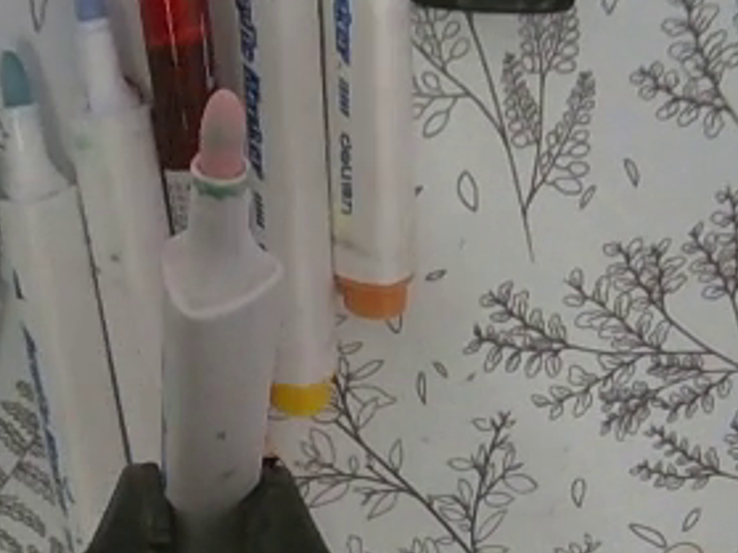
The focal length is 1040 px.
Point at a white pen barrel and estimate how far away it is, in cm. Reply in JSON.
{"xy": [46, 236], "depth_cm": 15.6}
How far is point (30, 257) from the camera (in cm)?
15.6
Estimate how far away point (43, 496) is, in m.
0.179
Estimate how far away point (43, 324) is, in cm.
15.9
